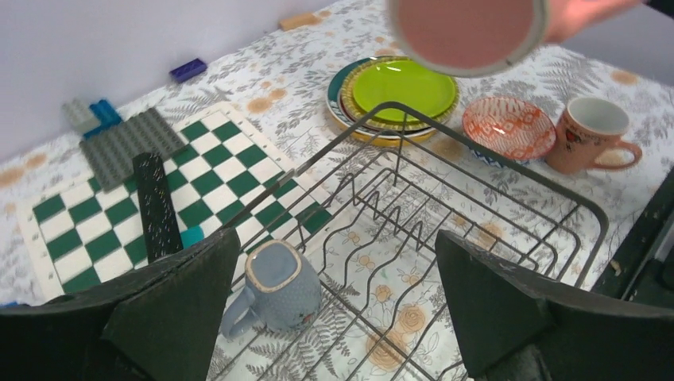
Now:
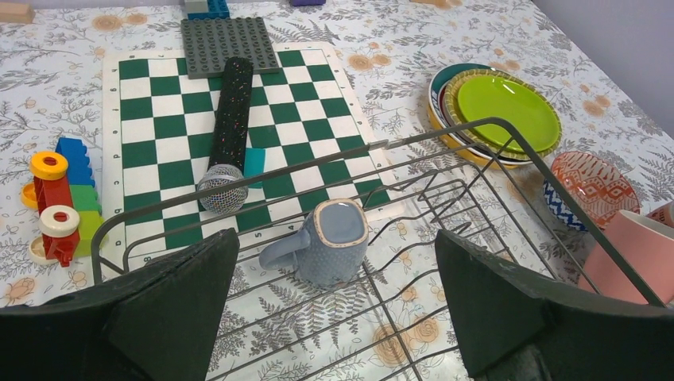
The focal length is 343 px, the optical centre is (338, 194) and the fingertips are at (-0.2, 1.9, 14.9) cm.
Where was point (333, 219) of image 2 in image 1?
[265, 265]
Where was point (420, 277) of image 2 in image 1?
[386, 272]
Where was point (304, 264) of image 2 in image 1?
[267, 315]
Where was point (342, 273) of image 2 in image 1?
[301, 308]
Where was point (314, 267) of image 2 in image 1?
[275, 315]
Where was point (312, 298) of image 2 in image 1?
[295, 342]
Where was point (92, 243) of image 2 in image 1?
out of view
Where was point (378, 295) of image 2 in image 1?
[353, 309]
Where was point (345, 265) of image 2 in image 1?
[298, 300]
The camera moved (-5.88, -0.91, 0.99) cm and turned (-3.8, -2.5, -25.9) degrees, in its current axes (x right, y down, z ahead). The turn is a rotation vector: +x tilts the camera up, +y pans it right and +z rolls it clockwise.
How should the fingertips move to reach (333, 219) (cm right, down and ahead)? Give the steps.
Same point in image 1: (265, 265)
Lens distortion: small
Without the rotation = (265, 265) rotated by (3.8, 2.5, 25.9) degrees = (262, 207)
Parallax in x = 262 - 333 = -71 px
Pixels from centre = 262 - 338 = -76 px
Depth = (focal length * move right - pixels from centre * move ahead) / parallax = (343 * (-5.88) - (-76) * 0.99) / (-71) = (-2016.84 - (-75.24)) / (-71) = -1941.6 / (-71) = 27.3 cm
Right of the camera = (x - centre x) * depth / focal length = (333 - 338) * 27.3 / 343 = -0.4 cm
Down from the camera = (y - centre y) * depth / focal length = (219 - 194) * 27.3 / 343 = 2.0 cm
Offset = (right, down, depth) - fingertips = (-0.4, 2.0, 27.3) - (-0.2, 1.9, 14.9) = (-0.2, 0.1, 12.4) cm
Between the fingers? no
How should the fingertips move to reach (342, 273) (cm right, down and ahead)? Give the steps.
Same point in image 1: (301, 308)
Lens distortion: small
Without the rotation = (301, 308) rotated by (3.8, 2.5, 25.9) degrees = (276, 260)
Parallax in x = 276 - 342 = -66 px
Pixels from centre = 276 - 338 = -62 px
Depth = (focal length * move right - pixels from centre * move ahead) / parallax = (343 * (-5.88) - (-62) * 0.99) / (-66) = (-2016.84 - (-61.38)) / (-66) = -1955.46 / (-66) = 29.6 cm
Right of the camera = (x - centre x) * depth / focal length = (342 - 338) * 29.6 / 343 = 0.3 cm
Down from the camera = (y - centre y) * depth / focal length = (273 - 194) * 29.6 / 343 = 6.8 cm
Offset = (right, down, depth) - fingertips = (0.3, 6.8, 29.6) - (-0.2, 1.9, 14.9) = (0.5, 4.9, 14.7) cm
Between the fingers? no
